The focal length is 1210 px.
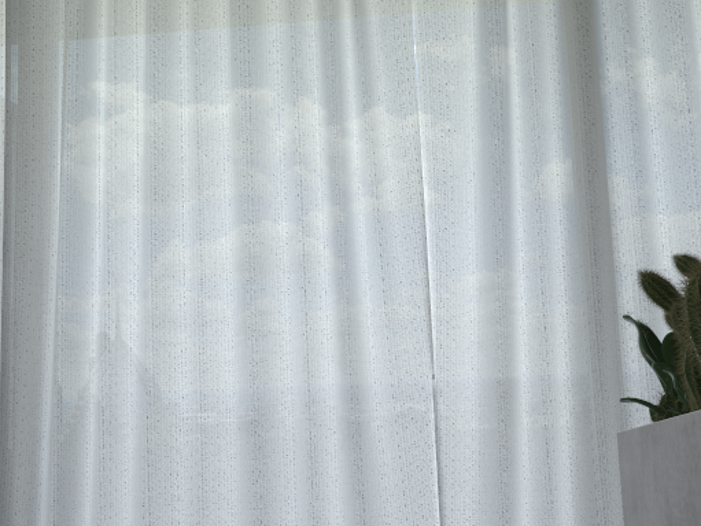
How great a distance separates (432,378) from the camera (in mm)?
2974

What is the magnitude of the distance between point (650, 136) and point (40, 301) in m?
1.63

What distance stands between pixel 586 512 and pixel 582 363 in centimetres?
36

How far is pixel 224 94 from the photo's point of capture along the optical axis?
127 inches

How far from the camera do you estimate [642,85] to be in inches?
121

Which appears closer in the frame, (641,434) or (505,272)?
(641,434)

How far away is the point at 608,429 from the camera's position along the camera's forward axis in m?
2.88

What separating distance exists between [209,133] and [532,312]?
0.95 metres

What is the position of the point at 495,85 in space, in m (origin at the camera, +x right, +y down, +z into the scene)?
(0.36, -0.44, 3.02)

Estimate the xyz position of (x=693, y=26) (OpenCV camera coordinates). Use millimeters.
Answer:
(872, -600, 3073)

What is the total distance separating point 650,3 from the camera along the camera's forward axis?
3103mm

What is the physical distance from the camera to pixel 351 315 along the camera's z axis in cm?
299

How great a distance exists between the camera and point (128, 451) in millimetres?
3081

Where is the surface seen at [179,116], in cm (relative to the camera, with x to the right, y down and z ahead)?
(-45, -39, 319)

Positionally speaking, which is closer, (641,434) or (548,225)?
(641,434)

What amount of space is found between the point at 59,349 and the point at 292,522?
725 mm

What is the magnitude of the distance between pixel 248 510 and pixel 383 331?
0.54m

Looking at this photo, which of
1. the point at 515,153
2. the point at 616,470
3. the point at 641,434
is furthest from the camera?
the point at 515,153

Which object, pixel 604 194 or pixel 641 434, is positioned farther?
pixel 604 194

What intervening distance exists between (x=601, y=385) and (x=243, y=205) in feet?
3.24

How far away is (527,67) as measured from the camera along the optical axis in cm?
308

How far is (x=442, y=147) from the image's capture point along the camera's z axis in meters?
3.07

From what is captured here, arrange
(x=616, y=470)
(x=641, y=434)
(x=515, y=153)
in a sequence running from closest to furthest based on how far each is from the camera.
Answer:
(x=641, y=434) < (x=616, y=470) < (x=515, y=153)
